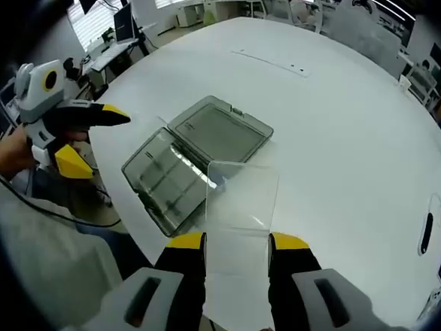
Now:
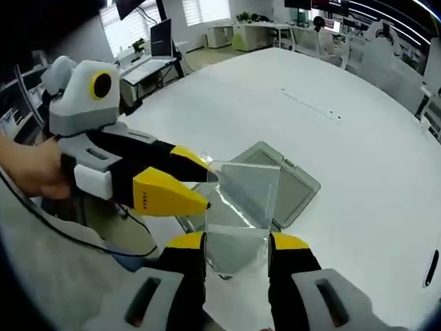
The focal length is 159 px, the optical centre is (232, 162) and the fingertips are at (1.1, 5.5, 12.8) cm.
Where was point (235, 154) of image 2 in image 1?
[182, 110]
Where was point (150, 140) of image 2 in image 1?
[88, 104]
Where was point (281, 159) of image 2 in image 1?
[230, 109]
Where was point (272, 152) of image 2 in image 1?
[221, 104]
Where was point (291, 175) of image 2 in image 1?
[240, 123]
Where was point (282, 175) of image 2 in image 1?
[232, 126]
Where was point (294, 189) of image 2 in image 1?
[243, 136]
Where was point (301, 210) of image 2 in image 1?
[249, 156]
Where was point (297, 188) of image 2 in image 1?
[248, 136]
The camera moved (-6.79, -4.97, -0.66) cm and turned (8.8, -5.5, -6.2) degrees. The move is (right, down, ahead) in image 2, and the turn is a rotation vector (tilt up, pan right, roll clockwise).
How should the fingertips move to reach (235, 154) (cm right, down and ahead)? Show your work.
In image 1: (182, 110)
Lens distortion: too large to triangulate
Depth ~ 37.4 cm
Right of the camera ~ 0.9 cm
Down from the camera ~ -1.8 cm
From the fingertips = (right, down, depth) - fingertips = (0.9, -1.8, 37.4) - (1.1, 5.5, 12.8) = (-0.2, -7.3, 24.6) cm
Is that point where the fingertips would close? no
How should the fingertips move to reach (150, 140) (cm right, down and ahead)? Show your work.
In image 1: (88, 104)
Lens distortion: too large to triangulate
Depth ~ 13.5 cm
Right of the camera ~ -7.7 cm
Down from the camera ~ -2.1 cm
From the fingertips = (right, down, depth) - fingertips = (-7.7, -2.1, 13.5) - (1.1, 5.5, 12.8) = (-8.8, -7.6, 0.7) cm
Is that point where the fingertips would close? no
